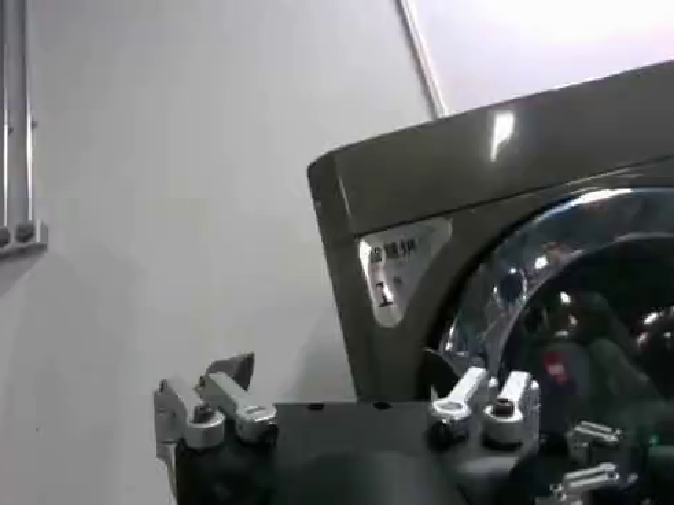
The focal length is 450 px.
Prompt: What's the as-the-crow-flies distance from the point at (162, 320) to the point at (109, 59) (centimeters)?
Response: about 106.4 cm

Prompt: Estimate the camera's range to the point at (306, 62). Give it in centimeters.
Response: about 161.2 cm

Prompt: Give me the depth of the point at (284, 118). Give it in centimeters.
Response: about 155.9 cm

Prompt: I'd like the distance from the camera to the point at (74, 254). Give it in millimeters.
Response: about 1506 mm

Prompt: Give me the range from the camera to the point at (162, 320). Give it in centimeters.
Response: about 141.0 cm

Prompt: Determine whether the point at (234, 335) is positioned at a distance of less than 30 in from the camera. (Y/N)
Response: N

